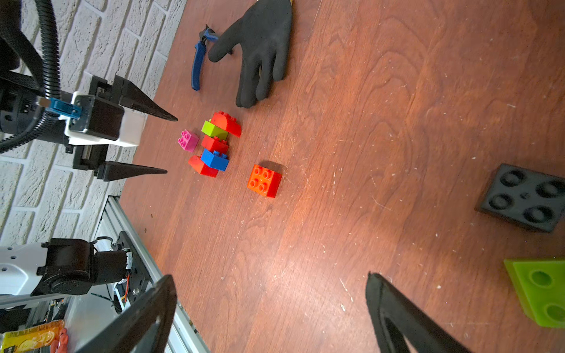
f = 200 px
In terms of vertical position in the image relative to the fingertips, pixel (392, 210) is further up.
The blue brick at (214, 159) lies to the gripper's left.
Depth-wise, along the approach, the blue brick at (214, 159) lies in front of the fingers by 0.223 metres.
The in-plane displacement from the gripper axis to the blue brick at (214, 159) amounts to 0.092 metres left and 0.033 metres down.
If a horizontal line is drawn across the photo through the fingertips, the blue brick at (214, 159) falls above it.
